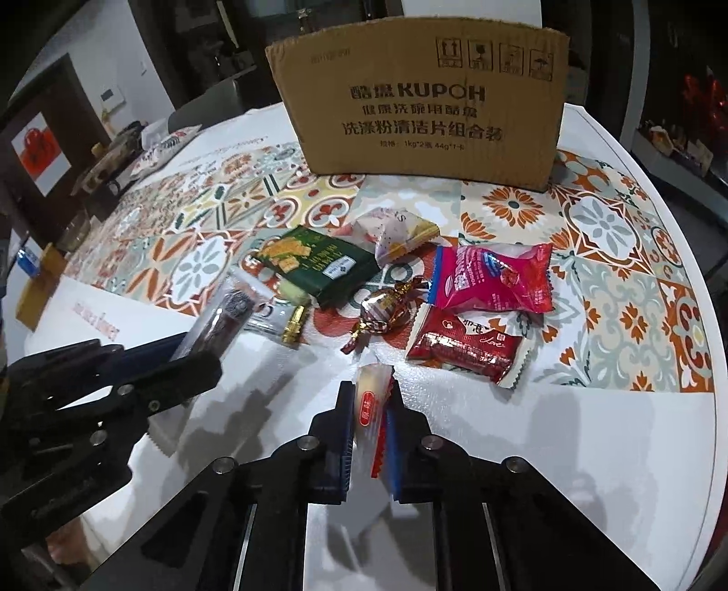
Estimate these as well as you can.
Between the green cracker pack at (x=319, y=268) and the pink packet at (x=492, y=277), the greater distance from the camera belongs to the green cracker pack.
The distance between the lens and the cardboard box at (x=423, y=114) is 17.4 cm.
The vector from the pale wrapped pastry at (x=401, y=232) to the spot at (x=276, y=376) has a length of 11.6 cm.
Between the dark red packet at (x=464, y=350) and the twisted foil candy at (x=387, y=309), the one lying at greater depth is the twisted foil candy.
